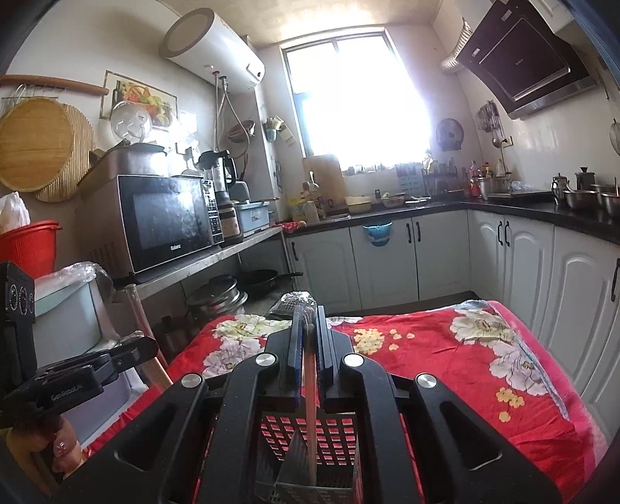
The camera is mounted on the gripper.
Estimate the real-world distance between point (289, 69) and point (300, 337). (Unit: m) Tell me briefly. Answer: 2.65 m
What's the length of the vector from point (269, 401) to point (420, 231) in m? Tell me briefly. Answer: Roughly 1.51 m.
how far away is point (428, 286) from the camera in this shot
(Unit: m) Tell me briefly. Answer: 1.46 m.
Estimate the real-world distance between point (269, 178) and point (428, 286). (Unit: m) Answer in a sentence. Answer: That's roughly 1.40 m.
